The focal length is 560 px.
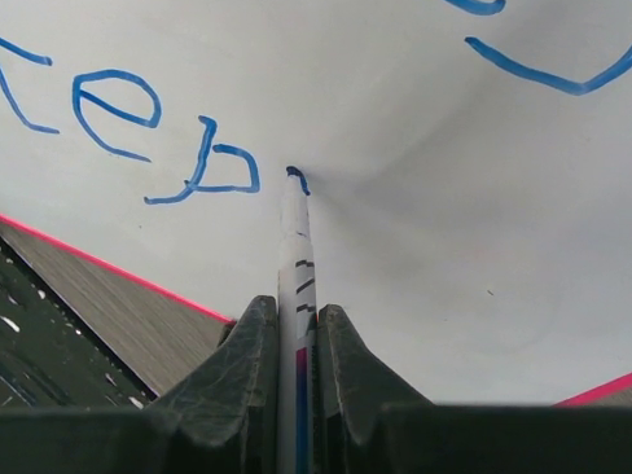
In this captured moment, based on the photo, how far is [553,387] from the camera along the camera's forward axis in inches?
9.10

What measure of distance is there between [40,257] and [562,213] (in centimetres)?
29.3

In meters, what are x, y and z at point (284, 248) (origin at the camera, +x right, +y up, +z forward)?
(-0.009, -0.003, 0.156)

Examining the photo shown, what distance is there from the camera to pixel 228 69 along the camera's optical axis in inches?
6.09

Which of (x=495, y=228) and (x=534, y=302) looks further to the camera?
(x=534, y=302)

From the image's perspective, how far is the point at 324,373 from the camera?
10.1cm

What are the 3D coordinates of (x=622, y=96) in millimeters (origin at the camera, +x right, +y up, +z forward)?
(64, 29, 118)

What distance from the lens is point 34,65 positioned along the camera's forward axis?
0.185 meters

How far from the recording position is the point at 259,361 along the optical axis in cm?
9.9

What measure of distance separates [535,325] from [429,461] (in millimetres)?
180

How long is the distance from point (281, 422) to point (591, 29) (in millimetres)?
97

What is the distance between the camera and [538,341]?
20.8cm

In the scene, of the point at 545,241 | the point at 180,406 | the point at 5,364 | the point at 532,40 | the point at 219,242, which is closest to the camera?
the point at 180,406

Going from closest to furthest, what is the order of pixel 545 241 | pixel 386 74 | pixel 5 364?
pixel 386 74, pixel 545 241, pixel 5 364

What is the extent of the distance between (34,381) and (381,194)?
11.13 inches

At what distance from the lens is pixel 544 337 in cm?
20.4

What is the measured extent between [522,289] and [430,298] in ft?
0.118

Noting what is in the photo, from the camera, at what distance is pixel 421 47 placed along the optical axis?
12.6 centimetres

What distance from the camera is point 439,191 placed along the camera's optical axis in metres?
0.162

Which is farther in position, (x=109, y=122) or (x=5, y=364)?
(x=5, y=364)

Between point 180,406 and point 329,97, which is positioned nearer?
point 180,406

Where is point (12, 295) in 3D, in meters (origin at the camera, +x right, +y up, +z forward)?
(-0.185, -0.036, 0.338)

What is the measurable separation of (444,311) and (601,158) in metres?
0.097
